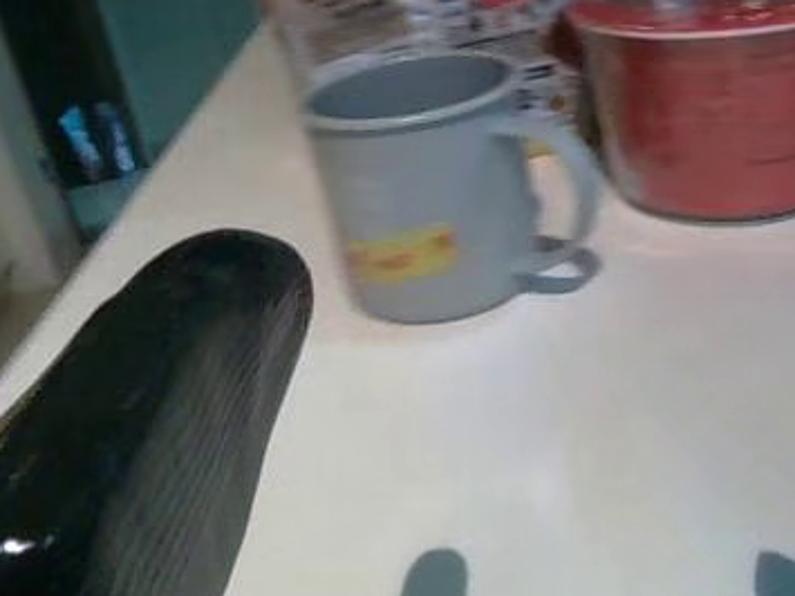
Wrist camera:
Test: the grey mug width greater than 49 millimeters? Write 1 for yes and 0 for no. 1
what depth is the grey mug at 295 millimeters
